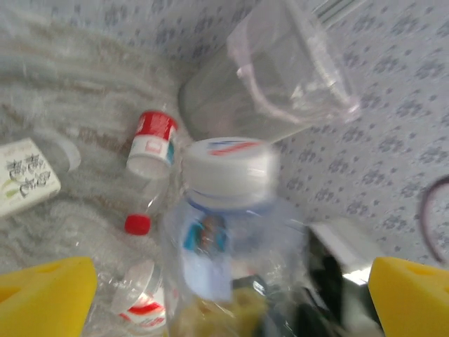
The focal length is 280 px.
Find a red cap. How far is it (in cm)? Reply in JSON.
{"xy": [137, 224], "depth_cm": 34.8}
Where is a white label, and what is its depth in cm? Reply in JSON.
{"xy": [29, 179], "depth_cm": 26.8}
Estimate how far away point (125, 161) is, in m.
0.42
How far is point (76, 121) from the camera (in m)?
0.39
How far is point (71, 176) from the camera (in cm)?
35.0
